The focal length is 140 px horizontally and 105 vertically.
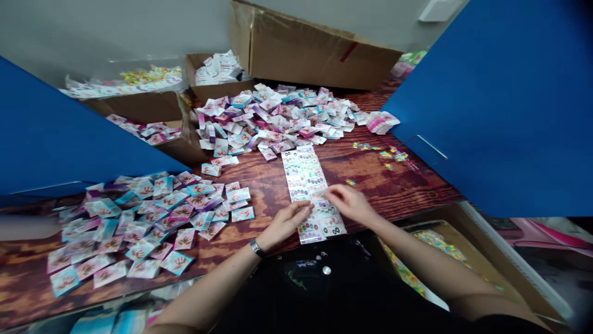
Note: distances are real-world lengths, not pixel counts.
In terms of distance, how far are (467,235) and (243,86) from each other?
1.449 meters

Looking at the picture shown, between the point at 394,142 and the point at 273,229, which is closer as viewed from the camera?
the point at 273,229

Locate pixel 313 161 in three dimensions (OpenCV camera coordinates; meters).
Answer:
(0.075, -0.025, 0.503)

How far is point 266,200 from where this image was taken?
1.464ft

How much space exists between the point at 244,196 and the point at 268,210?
0.094m

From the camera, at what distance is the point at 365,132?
641mm

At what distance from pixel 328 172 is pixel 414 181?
313mm

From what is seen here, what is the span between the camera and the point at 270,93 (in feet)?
1.800

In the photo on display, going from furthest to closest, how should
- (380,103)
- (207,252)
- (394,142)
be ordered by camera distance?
(380,103)
(394,142)
(207,252)

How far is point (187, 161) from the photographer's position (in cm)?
46.6

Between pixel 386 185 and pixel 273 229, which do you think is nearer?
pixel 273 229

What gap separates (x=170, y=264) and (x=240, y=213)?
0.668ft

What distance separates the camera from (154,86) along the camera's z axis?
23.00 inches

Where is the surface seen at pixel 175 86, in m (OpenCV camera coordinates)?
(-0.482, -0.441, 0.598)

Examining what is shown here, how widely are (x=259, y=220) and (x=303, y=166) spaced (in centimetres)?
25.8

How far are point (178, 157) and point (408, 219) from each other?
37.22 inches

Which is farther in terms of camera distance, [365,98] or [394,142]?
[365,98]

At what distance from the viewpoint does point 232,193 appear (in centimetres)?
40.2

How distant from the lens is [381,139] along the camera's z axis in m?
0.621

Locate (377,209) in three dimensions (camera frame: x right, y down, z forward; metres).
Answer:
(0.265, 0.175, 0.448)

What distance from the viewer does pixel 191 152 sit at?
1.448ft

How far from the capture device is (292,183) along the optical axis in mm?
452

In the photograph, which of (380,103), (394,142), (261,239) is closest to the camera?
(261,239)
